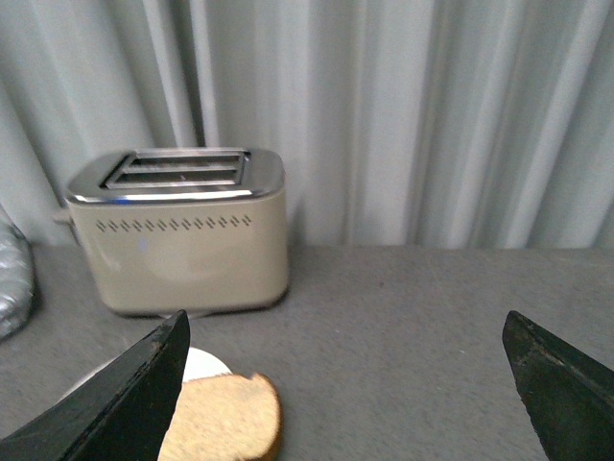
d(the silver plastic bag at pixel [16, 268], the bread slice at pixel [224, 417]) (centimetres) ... 39.7
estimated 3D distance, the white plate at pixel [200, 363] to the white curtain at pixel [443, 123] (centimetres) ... 49.0
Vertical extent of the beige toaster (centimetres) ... 18.3
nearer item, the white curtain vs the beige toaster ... beige toaster
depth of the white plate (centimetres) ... 42.5
